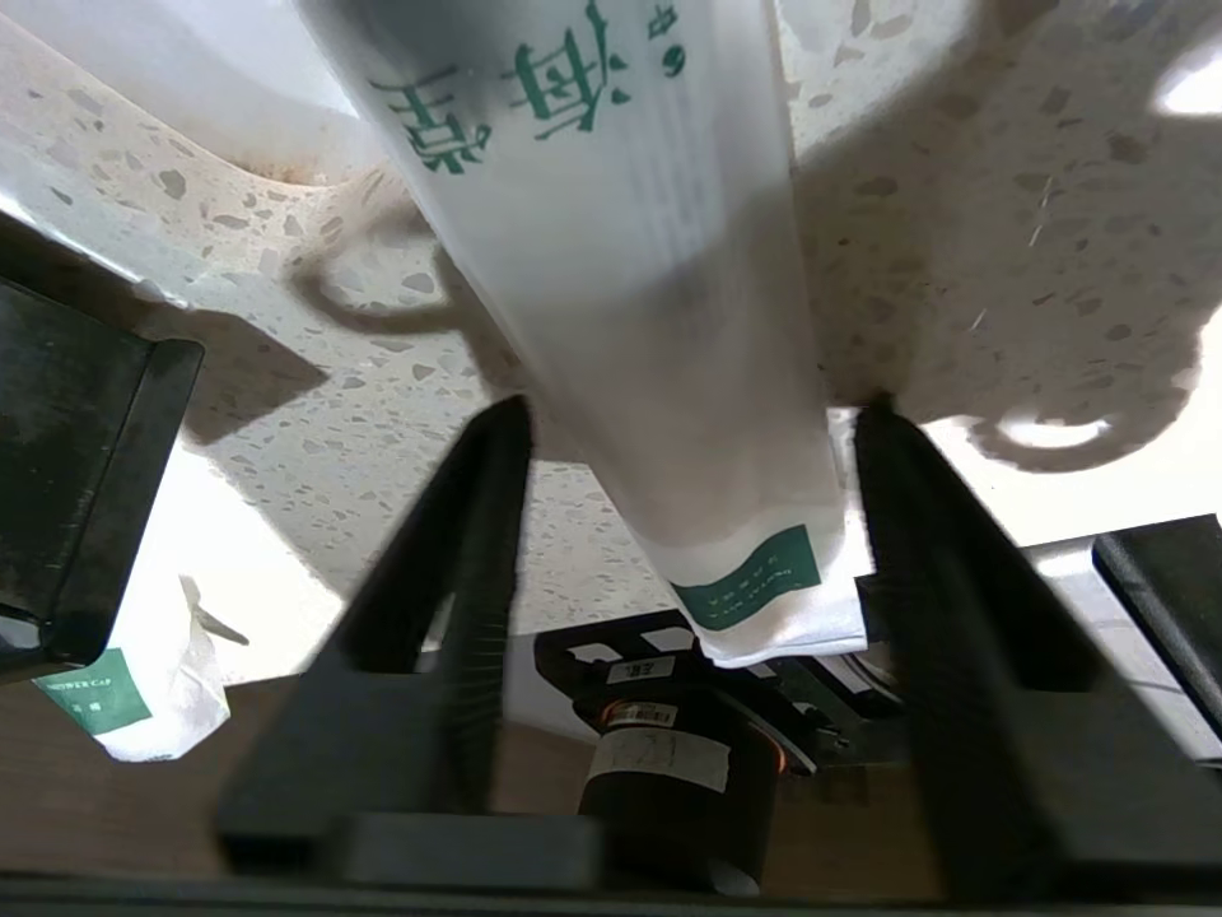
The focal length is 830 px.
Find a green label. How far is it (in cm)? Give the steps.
Location: (780, 568)
Endpoints: (689, 610), (811, 552)
Size in pixels = sqrt((811 - 689)**2 + (610 - 552)**2) = 135 px
True size ~ 2.6 cm
Depth = focal length * true size / size in pixels = 830 * 2.6 / 135 = 16.0 cm
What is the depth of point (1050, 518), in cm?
14.9
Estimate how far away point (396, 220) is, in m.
0.103
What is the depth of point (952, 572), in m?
0.081
